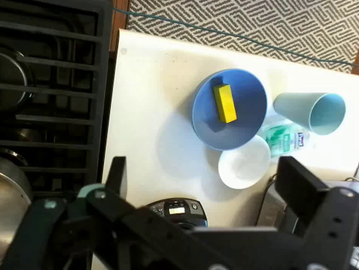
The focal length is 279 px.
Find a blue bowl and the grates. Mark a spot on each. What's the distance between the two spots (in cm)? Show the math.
Blue bowl: pixel (246, 110), depth ≈ 57.4 cm
Grates: pixel (64, 144), depth ≈ 52.7 cm
Offset across the image ≈ 36.7 cm
Depth offset = 57.4 - 52.7 = 4.7 cm
Total distance = sqrt(offset across the image^2 + depth offset^2) = sqrt(36.7^2 + 4.7^2) = 37.0 cm
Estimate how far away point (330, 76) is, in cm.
62.8
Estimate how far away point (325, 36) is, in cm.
148.6
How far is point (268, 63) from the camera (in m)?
0.590
